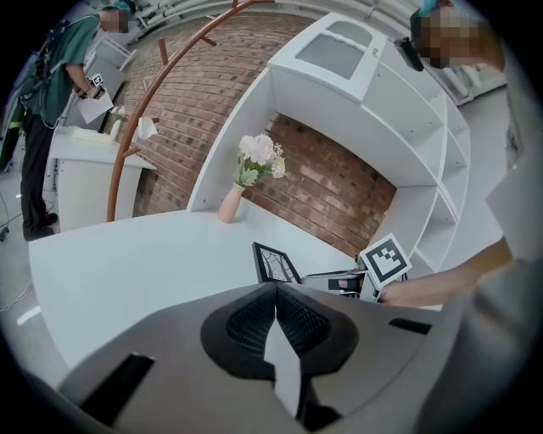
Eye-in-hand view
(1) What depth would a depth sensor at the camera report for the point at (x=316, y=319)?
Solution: Roughly 61 mm
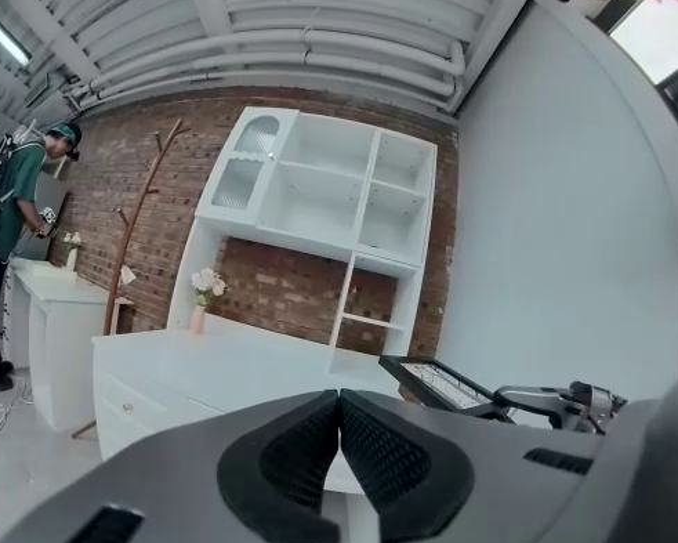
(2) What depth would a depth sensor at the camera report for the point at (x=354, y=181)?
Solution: Roughly 860 mm
